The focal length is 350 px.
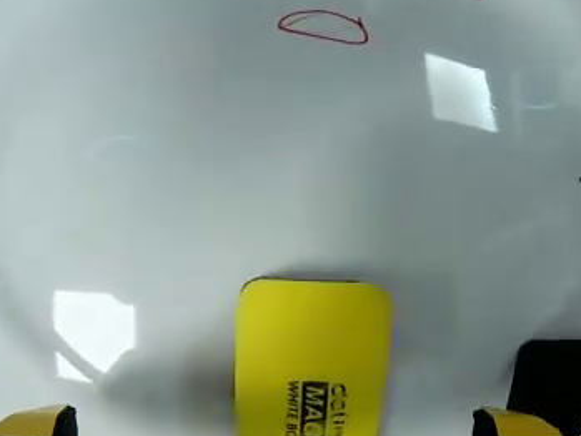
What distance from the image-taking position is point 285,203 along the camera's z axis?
0.445 feet

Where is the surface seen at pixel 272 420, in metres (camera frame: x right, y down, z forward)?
(-0.005, 0.063, 0.097)

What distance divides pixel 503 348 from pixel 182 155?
0.17 metres

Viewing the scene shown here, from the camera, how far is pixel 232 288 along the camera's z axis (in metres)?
0.13

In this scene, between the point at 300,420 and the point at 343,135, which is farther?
the point at 343,135

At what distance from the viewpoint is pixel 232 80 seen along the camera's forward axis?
0.14 meters

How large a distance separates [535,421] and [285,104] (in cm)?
14.6

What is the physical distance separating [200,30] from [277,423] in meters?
0.17

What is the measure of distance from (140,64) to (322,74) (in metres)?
0.08

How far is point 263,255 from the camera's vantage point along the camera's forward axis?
0.431 ft

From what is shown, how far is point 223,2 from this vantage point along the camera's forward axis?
15.1 centimetres

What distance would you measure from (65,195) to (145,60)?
70 millimetres

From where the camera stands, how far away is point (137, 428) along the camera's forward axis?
0.11m

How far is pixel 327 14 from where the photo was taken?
0.508ft

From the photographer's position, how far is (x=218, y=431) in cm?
11.7

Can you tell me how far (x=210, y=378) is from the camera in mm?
121

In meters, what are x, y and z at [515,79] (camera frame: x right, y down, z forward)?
(0.130, -0.085, 0.163)

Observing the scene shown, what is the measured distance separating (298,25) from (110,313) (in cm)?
15.3

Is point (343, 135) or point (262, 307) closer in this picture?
point (262, 307)

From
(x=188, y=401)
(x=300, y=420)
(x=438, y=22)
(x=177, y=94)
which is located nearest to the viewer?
(x=300, y=420)

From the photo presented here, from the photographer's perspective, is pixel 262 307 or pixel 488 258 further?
pixel 488 258

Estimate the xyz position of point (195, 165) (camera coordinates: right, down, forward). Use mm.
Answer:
(-37, -21, 135)

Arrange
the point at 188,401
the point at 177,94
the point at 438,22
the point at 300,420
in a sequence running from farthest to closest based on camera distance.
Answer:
the point at 438,22
the point at 177,94
the point at 188,401
the point at 300,420
